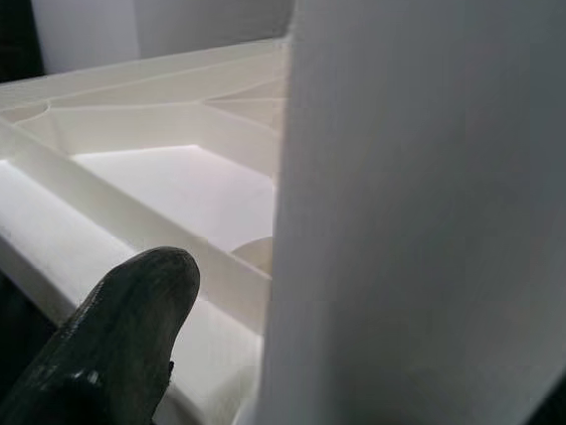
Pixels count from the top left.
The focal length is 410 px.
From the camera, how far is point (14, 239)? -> 17.9 centimetres
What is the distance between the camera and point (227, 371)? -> 11.3 centimetres
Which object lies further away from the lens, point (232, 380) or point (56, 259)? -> point (56, 259)
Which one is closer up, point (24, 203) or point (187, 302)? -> point (187, 302)
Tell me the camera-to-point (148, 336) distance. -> 7.2 centimetres
